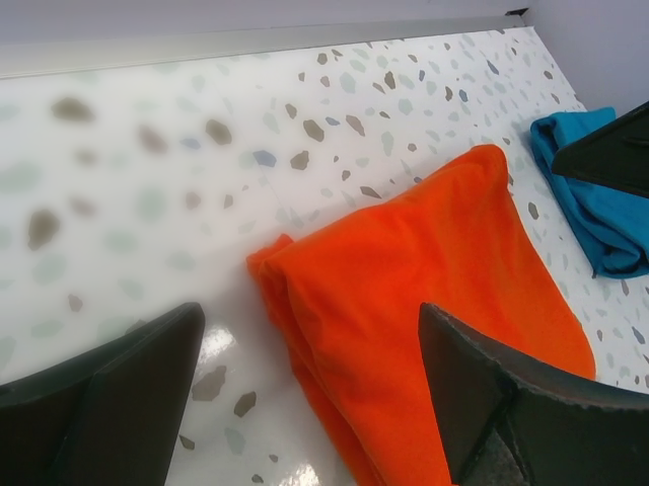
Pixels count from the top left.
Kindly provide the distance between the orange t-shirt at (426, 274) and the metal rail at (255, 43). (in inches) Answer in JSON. {"estimate_in": 8.2}
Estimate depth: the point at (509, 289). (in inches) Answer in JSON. {"estimate_in": 10.3}
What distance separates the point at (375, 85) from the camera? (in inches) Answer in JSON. {"estimate_in": 13.3}
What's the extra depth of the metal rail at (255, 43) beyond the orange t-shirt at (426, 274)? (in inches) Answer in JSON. {"estimate_in": 2.4}
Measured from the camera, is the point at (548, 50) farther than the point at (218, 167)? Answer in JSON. {"estimate": true}
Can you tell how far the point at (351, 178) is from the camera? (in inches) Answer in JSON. {"estimate_in": 11.3}
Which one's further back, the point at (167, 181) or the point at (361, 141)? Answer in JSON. {"estimate": "point at (361, 141)"}
